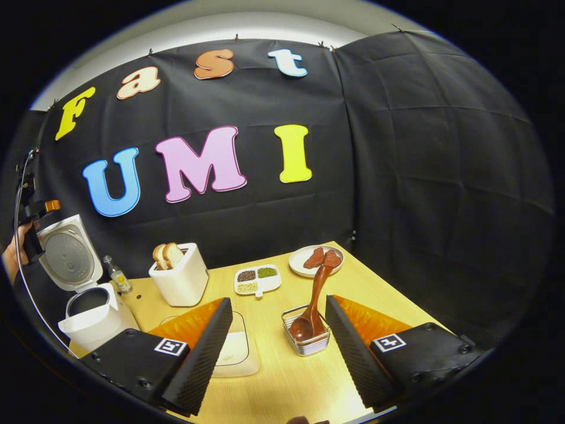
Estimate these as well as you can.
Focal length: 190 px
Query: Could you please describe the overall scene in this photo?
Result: A two-fingered gripper with black and orange jaws is held over a light wooden table set with kitchen items, including a white appliance with its lid open, bread in a white holder, a divided dish and a brown ladle. Black fabric hangs behind the table, with large colourful letters attached to it.
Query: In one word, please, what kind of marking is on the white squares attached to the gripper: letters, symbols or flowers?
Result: Symbols
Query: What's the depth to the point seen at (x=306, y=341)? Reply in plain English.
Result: 251mm.
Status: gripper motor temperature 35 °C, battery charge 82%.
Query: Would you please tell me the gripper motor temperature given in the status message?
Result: 35 °C
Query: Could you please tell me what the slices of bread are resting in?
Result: The slices of bread are in a white toaster-like holder.
